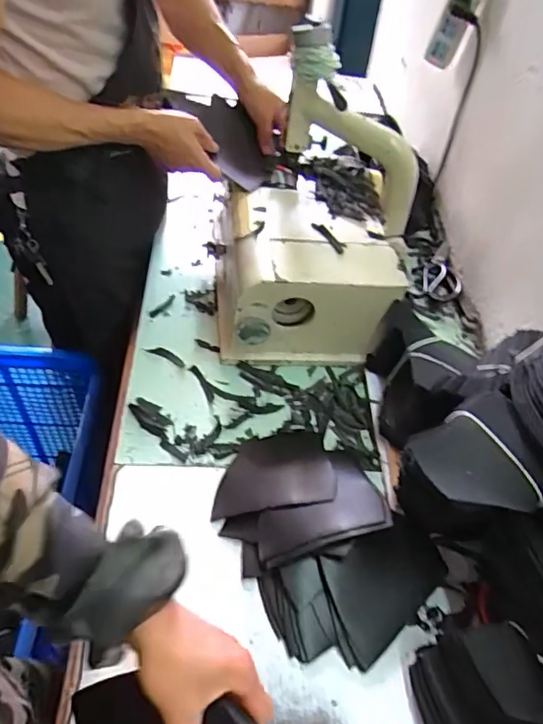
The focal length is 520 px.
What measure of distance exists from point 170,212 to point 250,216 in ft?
1.011

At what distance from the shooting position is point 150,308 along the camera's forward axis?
0.785 m

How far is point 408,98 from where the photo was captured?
123.3 centimetres

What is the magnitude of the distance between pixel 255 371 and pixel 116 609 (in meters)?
0.432

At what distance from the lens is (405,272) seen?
0.712 meters

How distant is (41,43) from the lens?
0.604 m

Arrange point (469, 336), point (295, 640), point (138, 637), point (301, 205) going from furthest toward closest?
1. point (469, 336)
2. point (301, 205)
3. point (295, 640)
4. point (138, 637)

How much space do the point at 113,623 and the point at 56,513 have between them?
0.086 m

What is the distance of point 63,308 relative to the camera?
84.3 cm

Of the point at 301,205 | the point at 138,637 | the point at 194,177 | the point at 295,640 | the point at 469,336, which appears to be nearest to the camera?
the point at 138,637

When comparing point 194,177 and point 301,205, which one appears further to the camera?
point 194,177

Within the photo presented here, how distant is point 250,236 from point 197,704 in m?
0.540

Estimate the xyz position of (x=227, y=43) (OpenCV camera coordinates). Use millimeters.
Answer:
(-68, -496, 811)

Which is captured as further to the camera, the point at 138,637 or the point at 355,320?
the point at 355,320

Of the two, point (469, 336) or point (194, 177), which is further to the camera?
point (194, 177)

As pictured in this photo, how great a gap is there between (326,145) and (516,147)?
11.96 inches

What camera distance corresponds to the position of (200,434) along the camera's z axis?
658 millimetres

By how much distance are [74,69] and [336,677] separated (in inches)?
29.24

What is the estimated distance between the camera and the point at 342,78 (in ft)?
4.823

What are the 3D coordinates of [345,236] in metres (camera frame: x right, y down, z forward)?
(0.105, -0.178, 0.739)

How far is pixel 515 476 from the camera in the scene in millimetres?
452

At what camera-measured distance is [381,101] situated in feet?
4.800

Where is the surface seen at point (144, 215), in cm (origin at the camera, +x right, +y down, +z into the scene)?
(-19.5, -22.5, 79.9)
